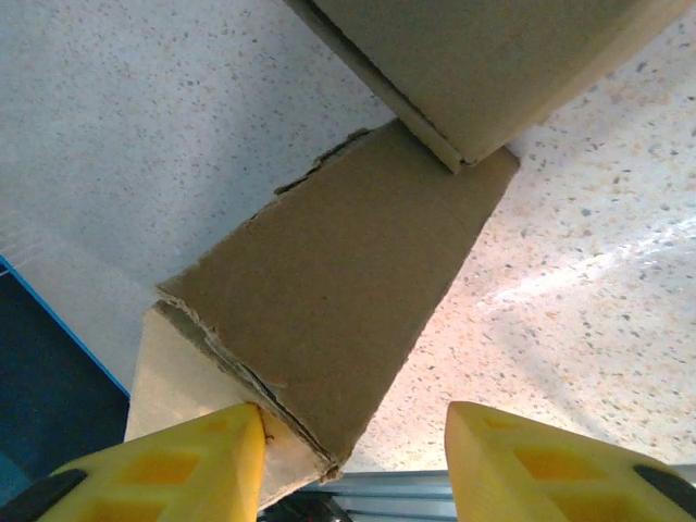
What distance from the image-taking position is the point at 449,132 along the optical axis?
0.468ft

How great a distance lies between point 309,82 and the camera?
0.734 feet

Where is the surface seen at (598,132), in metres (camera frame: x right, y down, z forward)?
(0.099, -0.053, 0.167)

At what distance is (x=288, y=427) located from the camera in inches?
3.35

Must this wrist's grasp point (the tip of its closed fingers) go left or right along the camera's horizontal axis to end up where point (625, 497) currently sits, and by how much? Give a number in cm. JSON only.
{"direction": "right", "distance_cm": 3.6}

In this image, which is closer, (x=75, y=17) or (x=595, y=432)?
(x=595, y=432)

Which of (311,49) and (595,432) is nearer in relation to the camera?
(311,49)

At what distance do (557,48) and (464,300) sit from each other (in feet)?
0.503

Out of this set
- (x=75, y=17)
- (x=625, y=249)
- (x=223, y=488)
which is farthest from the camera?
(x=75, y=17)

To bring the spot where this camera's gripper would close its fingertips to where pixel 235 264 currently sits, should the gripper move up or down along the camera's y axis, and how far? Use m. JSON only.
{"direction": "up", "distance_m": 0.035}

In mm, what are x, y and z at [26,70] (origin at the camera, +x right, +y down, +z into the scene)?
(-274, -166, 358)

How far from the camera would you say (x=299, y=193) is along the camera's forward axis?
11.6 centimetres

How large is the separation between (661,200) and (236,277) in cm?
16.9

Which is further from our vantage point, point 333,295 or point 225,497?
point 333,295

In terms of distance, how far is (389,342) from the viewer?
0.103 meters

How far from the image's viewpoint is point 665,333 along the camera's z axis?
0.195m

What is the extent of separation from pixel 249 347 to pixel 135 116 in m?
0.297

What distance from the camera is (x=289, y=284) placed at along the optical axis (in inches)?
3.89

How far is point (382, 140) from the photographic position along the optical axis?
0.476 ft

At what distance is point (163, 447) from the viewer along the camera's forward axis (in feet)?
0.235

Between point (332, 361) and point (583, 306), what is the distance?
16.6 centimetres

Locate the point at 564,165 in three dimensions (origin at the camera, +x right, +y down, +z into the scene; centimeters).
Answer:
(9.2, -4.2, 18.0)

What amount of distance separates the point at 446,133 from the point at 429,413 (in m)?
0.235

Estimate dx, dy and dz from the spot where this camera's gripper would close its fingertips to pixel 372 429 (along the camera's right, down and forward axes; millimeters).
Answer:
(19, 109, 279)

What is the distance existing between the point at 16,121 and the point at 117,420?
546 mm

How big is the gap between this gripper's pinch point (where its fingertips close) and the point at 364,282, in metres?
0.035

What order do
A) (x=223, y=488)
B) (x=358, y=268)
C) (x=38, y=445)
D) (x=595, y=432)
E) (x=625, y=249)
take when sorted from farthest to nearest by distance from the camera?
(x=38, y=445), (x=595, y=432), (x=625, y=249), (x=358, y=268), (x=223, y=488)
